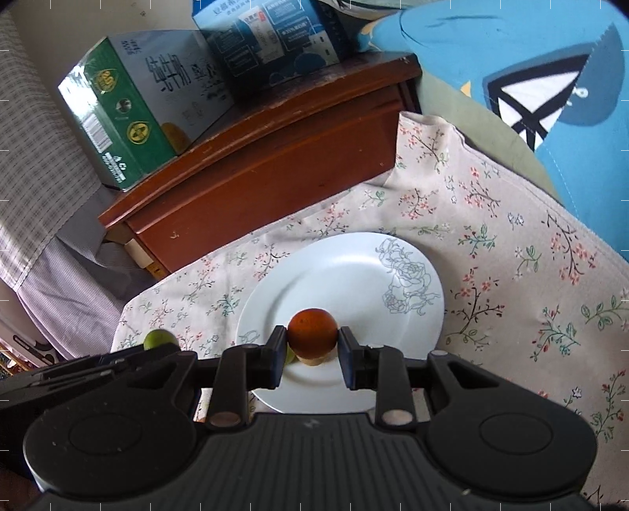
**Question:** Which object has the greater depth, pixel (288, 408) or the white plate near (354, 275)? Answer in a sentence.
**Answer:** The white plate near (354, 275) is the farther one.

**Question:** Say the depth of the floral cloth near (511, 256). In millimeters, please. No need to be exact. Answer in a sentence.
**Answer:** It's about 224 millimetres away.

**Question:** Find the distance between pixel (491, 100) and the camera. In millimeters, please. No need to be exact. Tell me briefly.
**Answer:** Maybe 173 millimetres.

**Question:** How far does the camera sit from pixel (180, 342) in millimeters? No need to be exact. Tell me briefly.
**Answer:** Roughly 352 millimetres.

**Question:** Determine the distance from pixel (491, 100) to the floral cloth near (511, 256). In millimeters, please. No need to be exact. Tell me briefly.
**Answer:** Looks like 138 millimetres.

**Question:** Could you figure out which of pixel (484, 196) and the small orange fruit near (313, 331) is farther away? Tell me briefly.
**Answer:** Pixel (484, 196), by depth.

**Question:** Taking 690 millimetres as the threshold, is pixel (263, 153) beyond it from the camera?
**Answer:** Nope.

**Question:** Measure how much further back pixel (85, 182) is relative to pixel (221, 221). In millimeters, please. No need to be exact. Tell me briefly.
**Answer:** 129 millimetres behind.

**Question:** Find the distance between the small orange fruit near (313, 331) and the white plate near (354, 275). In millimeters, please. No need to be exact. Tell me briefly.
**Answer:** Looks like 170 millimetres.

